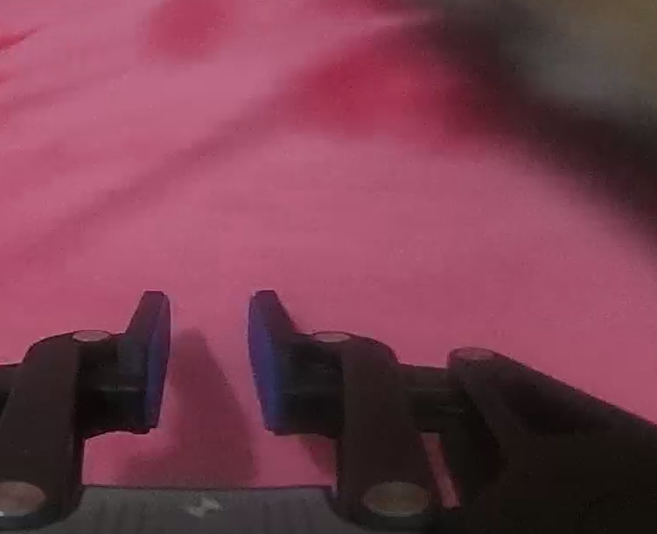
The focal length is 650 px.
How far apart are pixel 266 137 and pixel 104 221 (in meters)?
0.06

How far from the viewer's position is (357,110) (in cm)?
19.6

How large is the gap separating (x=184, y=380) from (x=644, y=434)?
111 mm

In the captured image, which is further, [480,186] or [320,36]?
[320,36]

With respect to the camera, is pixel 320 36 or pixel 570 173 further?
pixel 320 36

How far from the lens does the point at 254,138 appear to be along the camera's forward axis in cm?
19.5

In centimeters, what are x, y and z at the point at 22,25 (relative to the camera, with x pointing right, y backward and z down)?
(-13.0, -24.4, -10.2)

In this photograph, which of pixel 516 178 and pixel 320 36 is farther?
pixel 320 36

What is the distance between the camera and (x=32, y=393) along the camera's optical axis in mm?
75

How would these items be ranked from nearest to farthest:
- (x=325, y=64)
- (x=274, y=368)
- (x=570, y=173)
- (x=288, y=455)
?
(x=274, y=368) < (x=288, y=455) < (x=570, y=173) < (x=325, y=64)

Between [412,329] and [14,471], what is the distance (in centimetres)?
11.0

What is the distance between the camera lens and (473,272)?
16.3cm

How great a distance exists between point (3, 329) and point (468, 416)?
13.7 centimetres

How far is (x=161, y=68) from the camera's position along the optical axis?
21.7 cm

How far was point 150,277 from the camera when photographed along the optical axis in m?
0.17

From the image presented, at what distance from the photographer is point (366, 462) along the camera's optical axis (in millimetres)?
69

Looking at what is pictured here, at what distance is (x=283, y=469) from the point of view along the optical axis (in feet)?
0.47

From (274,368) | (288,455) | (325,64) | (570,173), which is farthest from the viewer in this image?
(325,64)

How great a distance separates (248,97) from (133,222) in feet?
0.18

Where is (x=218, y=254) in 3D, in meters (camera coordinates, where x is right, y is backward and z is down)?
(-0.029, -0.174, -0.003)

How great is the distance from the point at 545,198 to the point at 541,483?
0.12 m

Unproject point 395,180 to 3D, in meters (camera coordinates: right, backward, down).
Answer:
(0.019, -0.181, -0.024)

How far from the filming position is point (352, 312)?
0.530 feet
